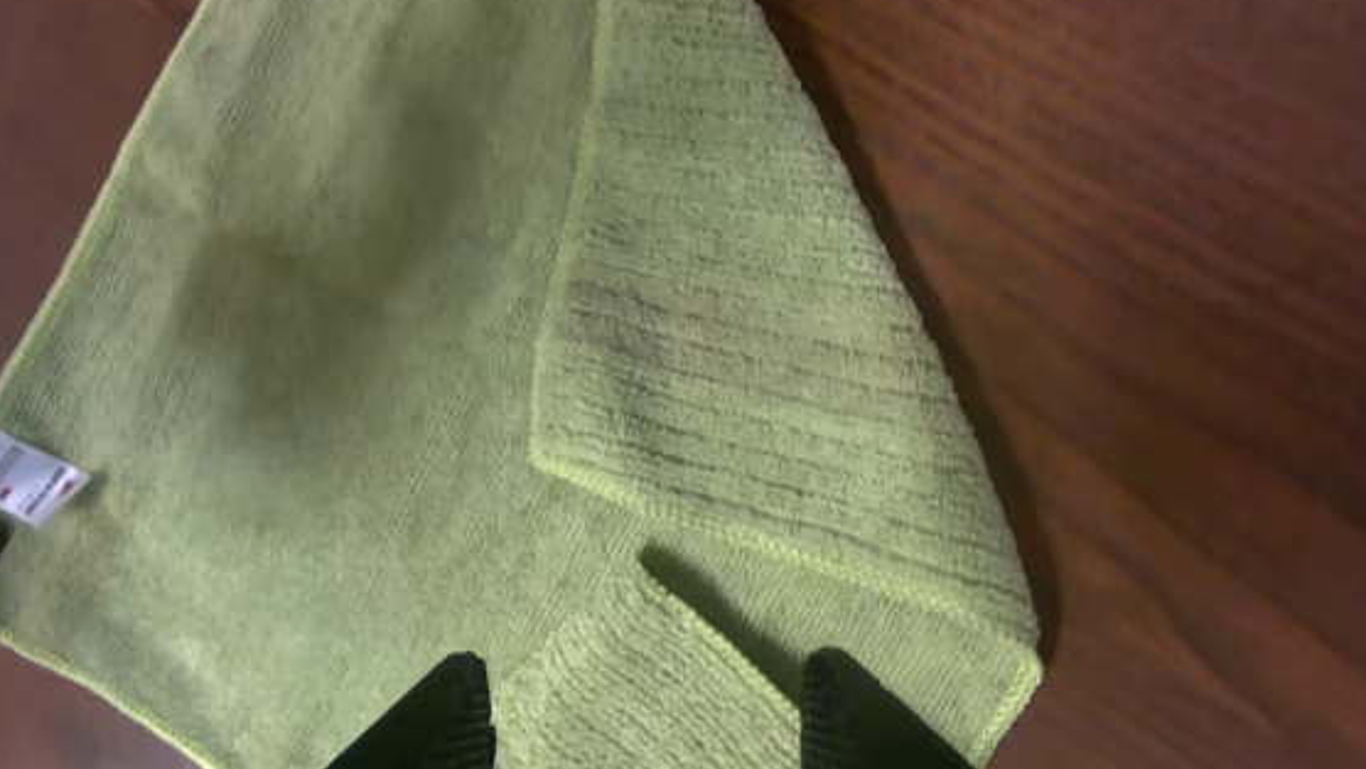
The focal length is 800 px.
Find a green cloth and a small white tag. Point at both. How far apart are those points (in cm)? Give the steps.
Green cloth: at (477, 367), depth ≈ 22.7 cm
Small white tag: at (18, 477), depth ≈ 26.1 cm
Offset in the image plane ≈ 16.3 cm
Depth offset = 26.1 - 22.7 = 3.4 cm
Straight-line distance = √(offset in the image plane² + depth offset²) = √(16.3² + 3.4²) = 16.7 cm
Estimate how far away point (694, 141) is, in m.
0.212
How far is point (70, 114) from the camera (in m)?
0.261
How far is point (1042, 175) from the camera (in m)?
0.194
